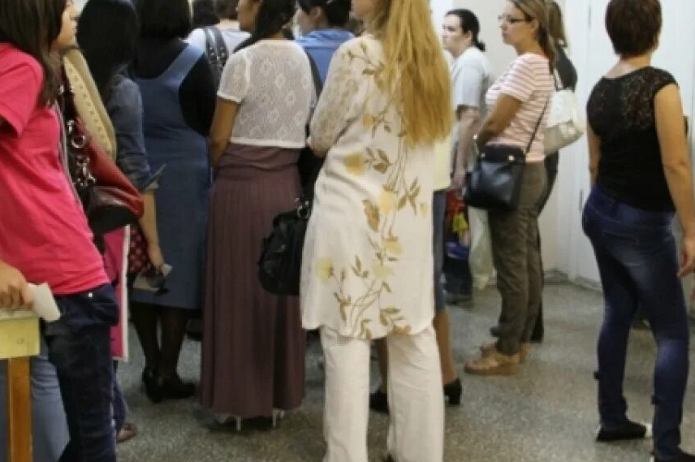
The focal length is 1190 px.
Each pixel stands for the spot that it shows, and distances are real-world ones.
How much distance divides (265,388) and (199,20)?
2.56 meters

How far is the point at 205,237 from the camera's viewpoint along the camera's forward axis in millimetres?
3997

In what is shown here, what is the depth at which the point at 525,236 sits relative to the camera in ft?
14.5

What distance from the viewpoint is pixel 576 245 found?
6063mm

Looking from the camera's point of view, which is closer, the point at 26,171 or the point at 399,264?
the point at 26,171

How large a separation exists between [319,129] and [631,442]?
1465 millimetres

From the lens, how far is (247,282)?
372 cm

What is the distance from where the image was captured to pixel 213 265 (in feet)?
12.3

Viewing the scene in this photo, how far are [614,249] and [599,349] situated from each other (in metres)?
0.42

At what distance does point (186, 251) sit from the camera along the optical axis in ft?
13.0

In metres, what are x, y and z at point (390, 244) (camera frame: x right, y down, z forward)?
(0.11, 0.04, 3.14)

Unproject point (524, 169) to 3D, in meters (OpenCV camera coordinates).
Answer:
(0.65, -0.23, 4.33)

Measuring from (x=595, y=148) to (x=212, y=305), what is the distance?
4.22 ft

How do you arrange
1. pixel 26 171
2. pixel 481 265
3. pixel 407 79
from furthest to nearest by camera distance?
pixel 481 265 > pixel 407 79 > pixel 26 171

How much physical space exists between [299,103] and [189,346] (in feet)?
5.22

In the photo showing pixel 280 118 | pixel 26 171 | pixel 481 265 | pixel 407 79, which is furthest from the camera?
pixel 481 265

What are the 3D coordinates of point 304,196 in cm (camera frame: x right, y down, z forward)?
(-12, -10, 337)

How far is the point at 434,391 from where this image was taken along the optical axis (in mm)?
3315

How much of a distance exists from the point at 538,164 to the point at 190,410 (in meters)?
1.56

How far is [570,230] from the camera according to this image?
6104 millimetres

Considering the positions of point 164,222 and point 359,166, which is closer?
point 359,166

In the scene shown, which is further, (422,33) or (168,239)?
(168,239)

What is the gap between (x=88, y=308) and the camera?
2.37 meters
